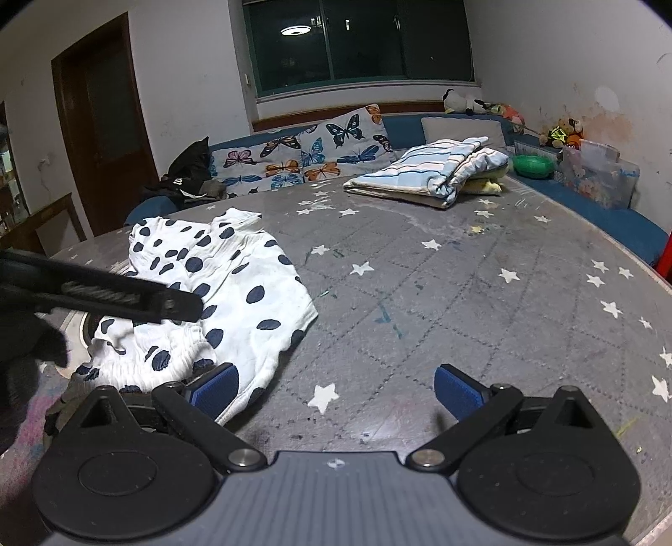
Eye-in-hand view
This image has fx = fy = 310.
closer one (the spot at (90, 224), the spot at (538, 266)) = spot at (538, 266)
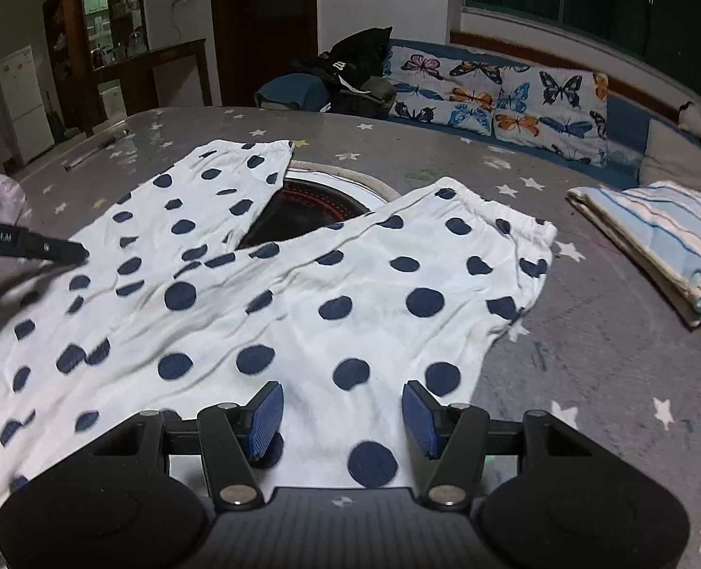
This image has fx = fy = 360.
closer one (the spot at (568, 323), the spot at (249, 77)) = spot at (568, 323)
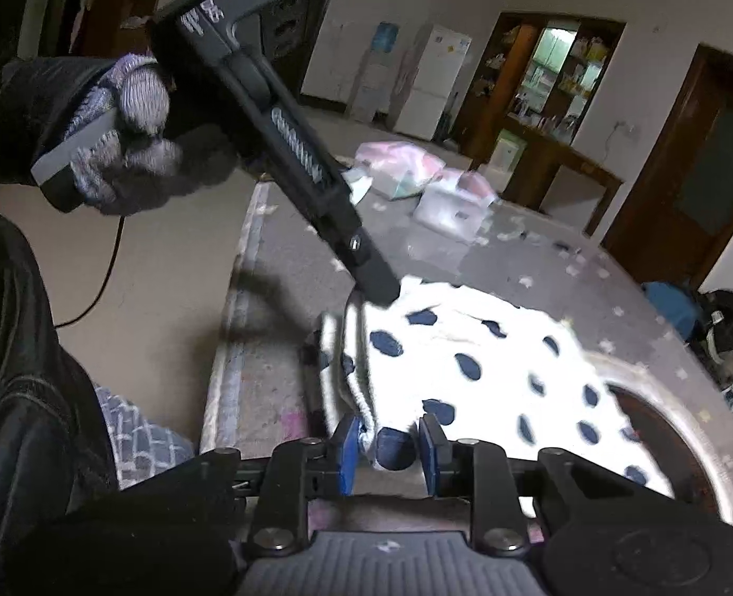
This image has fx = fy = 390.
closer one (the spot at (628, 68), the spot at (383, 510)) = spot at (383, 510)
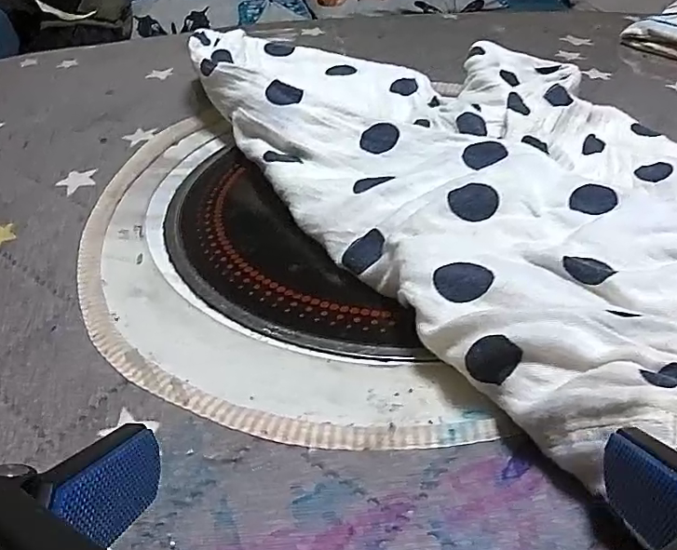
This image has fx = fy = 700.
closer one (the spot at (331, 60), the spot at (94, 519)) = spot at (94, 519)
